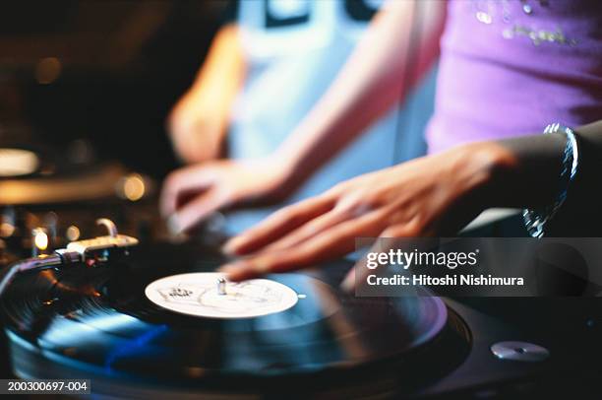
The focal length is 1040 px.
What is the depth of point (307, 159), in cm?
92.6
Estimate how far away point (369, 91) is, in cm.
89.3
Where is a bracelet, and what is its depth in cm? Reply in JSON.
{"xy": [565, 181], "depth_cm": 64.5}
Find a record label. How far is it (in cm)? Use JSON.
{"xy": [215, 300], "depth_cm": 67.0}
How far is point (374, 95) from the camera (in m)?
0.89
